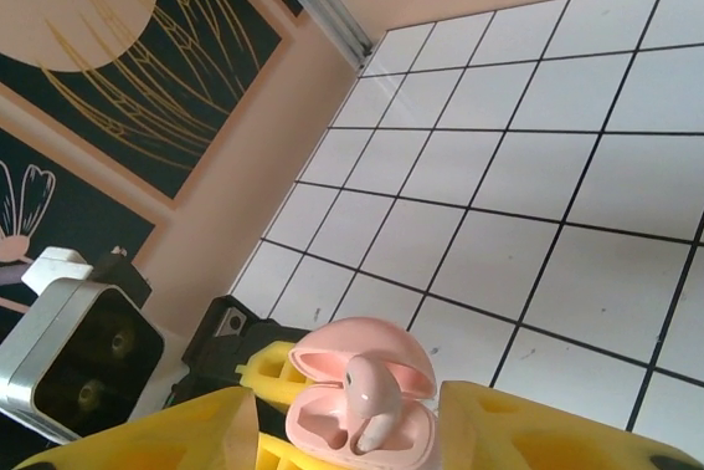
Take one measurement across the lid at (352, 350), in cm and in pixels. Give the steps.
Physical span ≈ 4.1 cm
Endpoints: (299, 342), (431, 364)
Span in pixels = √((431 − 299)² + (364 − 342)²) = 134 px
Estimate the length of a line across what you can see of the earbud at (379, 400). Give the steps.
Physical span ≈ 1.5 cm
Endpoints: (347, 406), (400, 397)
Span in pixels = √((400 − 347)² + (406 − 397)²) = 54 px
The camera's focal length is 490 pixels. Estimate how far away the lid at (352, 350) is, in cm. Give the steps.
Depth = focal length × physical span ÷ span in pixels = 490 × 4.1 ÷ 134 = 15.0 cm
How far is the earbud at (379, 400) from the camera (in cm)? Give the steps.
Depth = focal length × physical span ÷ span in pixels = 490 × 1.5 ÷ 54 = 13.6 cm
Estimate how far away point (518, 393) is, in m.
0.382
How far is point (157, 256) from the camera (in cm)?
70.0
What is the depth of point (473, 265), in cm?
46.9
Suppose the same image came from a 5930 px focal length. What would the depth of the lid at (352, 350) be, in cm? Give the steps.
Depth = focal length × physical span ÷ span in pixels = 5930 × 4.1 ÷ 134 = 181.4 cm
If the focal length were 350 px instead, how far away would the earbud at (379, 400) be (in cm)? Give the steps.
Depth = focal length × physical span ÷ span in pixels = 350 × 1.5 ÷ 54 = 9.7 cm
